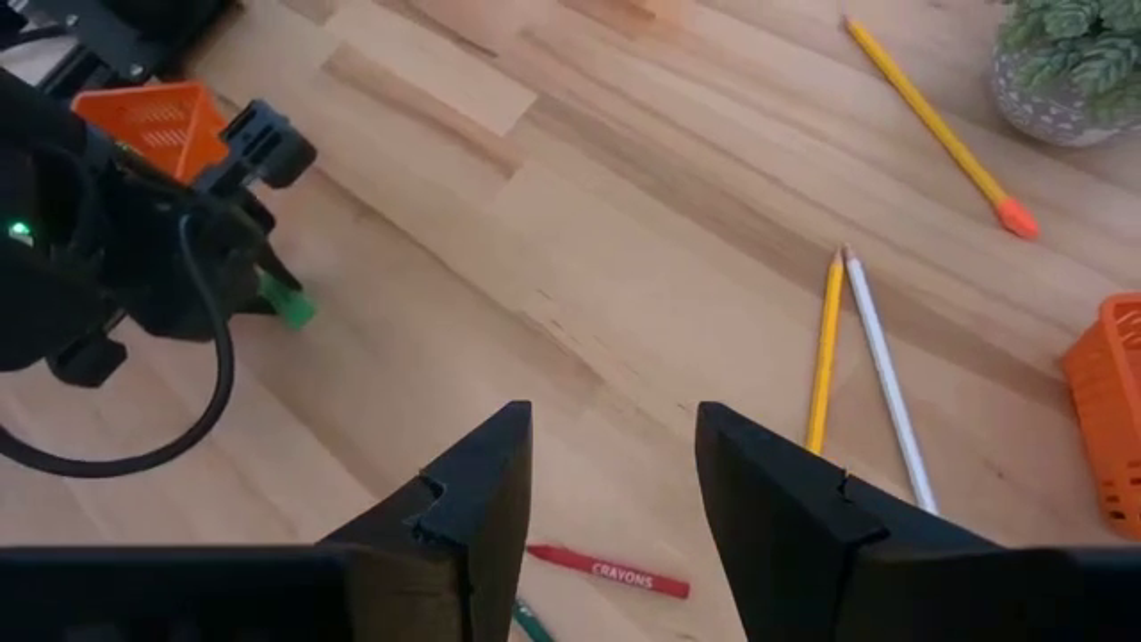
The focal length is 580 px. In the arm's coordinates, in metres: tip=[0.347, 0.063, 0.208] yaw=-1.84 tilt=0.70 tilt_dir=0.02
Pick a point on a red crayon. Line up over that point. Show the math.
Red crayon: pixel (603, 571)
Going straight down, the gripper lands at: (682, 478)
Gap right in the picture ≈ -0.043 m
Gap up in the picture ≈ -0.047 m
Picture right, in the arm's axes = (cos(yaw), sin(yaw)) = (cos(-1.84), sin(-1.84)) = (-0.266, -0.964)
Picture up, in the arm's axes = (-sin(yaw), cos(yaw)) = (0.964, -0.266)
Move = gap right * picture right + gap up * picture up = -0.043 * (-0.266, -0.964) + (-0.047) * (0.964, -0.266) = (-0.034, 0.054) m
New position = tip + move = (0.347, 0.063) + (-0.034, 0.054) = (0.313, 0.117) m
Length of the move = sqrt((-0.034)^2 + 0.054^2) = 0.064 m
Lined up before moving (within 0.02 m)? 0.064 >= 0.02, so no
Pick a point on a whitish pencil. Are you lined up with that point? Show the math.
Whitish pencil: pixel (886, 378)
Going straight down, the gripper lands at: (682, 478)
Gap right in the picture ≈ 0.110 m
Gap up in the picture ≈ 0.050 m
Picture right, in the arm's axes = (cos(yaw), sin(yaw)) = (cos(-1.84), sin(-1.84)) = (-0.266, -0.964)
Picture up, in the arm's axes = (-sin(yaw), cos(yaw)) = (0.964, -0.266)
Move = gap right * picture right + gap up * picture up = 0.110 * (-0.266, -0.964) + 0.050 * (0.964, -0.266) = (0.019, -0.119) m
New position = tip + move = (0.347, 0.063) + (0.019, -0.119) = (0.366, -0.056) m
Length of the move = sqrt(0.019^2 + (-0.119)^2) = 0.121 m
Lined up (within 0.02 m)? 0.121 >= 0.02, so no
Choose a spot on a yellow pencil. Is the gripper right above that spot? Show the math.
Yellow pencil: pixel (824, 348)
Going straight down, the gripper lands at: (682, 478)
Gap right in the picture ≈ 0.081 m
Gap up in the picture ≈ 0.068 m
Picture right, in the arm's axes = (cos(yaw), sin(yaw)) = (cos(-1.84), sin(-1.84)) = (-0.266, -0.964)
Picture up, in the arm's axes = (-sin(yaw), cos(yaw)) = (0.964, -0.266)
Move = gap right * picture right + gap up * picture up = 0.081 * (-0.266, -0.964) + 0.068 * (0.964, -0.266) = (0.044, -0.096) m
New position = tip + move = (0.347, 0.063) + (0.044, -0.096) = (0.391, -0.033) m
Length of the move = sqrt(0.044^2 + (-0.096)^2) = 0.106 m
Lined up (within 0.02 m)? 0.106 >= 0.02, so no
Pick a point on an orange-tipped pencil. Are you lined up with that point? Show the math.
Orange-tipped pencil: pixel (936, 123)
Going straight down, the gripper lands at: (682, 478)
Gap right in the picture ≈ 0.161 m
Gap up in the picture ≈ 0.203 m
Picture right, in the arm's axes = (cos(yaw), sin(yaw)) = (cos(-1.84), sin(-1.84)) = (-0.266, -0.964)
Picture up, in the arm's axes = (-sin(yaw), cos(yaw)) = (0.964, -0.266)
Move = gap right * picture right + gap up * picture up = 0.161 * (-0.266, -0.964) + 0.203 * (0.964, -0.266) = (0.153, -0.209) m
New position = tip + move = (0.347, 0.063) + (0.153, -0.209) = (0.500, -0.146) m
Length of the move = sqrt(0.153^2 + (-0.209)^2) = 0.259 m
Lined up (within 0.02 m)? 0.259 >= 0.02, so no
